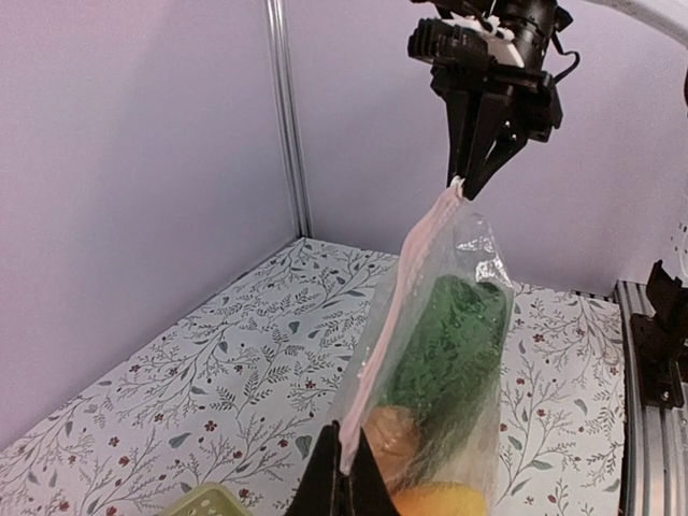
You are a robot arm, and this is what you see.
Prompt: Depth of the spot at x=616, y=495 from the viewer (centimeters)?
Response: 25.1 centimeters, roughly.

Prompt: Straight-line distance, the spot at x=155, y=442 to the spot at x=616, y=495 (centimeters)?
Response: It's about 54.2 centimeters.

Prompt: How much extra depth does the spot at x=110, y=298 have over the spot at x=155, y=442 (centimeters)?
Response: Something like 12.8 centimeters.

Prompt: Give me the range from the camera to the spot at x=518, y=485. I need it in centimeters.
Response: Somewhere near 29.7 centimeters.

